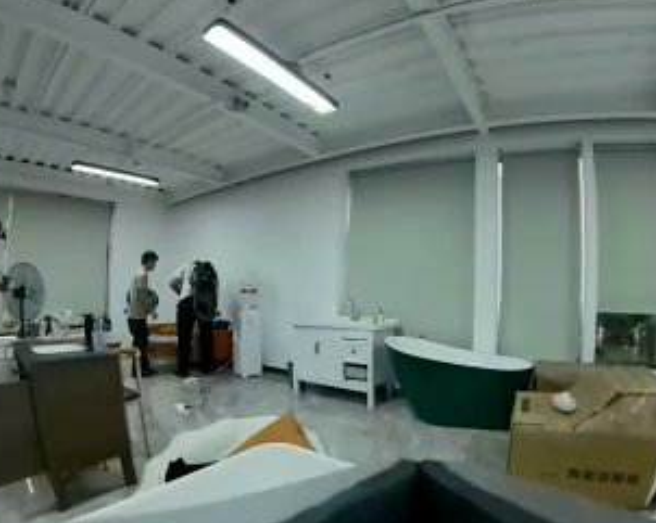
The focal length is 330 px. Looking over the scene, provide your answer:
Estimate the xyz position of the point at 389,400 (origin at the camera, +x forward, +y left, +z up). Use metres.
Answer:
(3.126, -0.588, -1.420)

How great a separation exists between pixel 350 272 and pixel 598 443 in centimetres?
312.1

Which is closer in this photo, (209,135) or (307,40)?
(307,40)

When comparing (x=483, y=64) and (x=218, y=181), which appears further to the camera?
(x=218, y=181)

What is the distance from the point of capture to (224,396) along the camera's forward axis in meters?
3.403

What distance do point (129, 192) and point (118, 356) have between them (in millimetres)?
5164

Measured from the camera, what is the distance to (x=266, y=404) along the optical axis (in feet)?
10.287

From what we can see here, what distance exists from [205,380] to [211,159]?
119.65 inches

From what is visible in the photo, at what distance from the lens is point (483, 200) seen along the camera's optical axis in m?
2.966

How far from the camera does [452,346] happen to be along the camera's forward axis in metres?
3.067

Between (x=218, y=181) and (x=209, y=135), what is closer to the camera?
(x=209, y=135)

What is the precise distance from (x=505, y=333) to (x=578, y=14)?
8.851ft

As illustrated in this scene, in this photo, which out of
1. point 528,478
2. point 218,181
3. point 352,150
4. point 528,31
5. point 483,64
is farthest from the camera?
point 218,181

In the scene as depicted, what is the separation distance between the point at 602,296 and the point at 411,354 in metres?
1.819

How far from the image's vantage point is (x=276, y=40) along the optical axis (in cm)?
234.5

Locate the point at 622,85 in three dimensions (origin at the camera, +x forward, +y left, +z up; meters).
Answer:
(1.913, -2.336, 1.615)

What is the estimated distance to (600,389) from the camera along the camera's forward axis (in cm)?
117.4

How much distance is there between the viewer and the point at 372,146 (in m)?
3.602

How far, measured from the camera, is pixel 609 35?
1.519 metres

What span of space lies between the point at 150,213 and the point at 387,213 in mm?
5380

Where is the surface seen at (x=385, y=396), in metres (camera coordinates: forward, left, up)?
(3.224, -0.560, -1.410)

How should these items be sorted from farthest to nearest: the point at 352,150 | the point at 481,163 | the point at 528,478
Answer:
the point at 352,150
the point at 481,163
the point at 528,478

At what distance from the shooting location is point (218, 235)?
547.5 centimetres
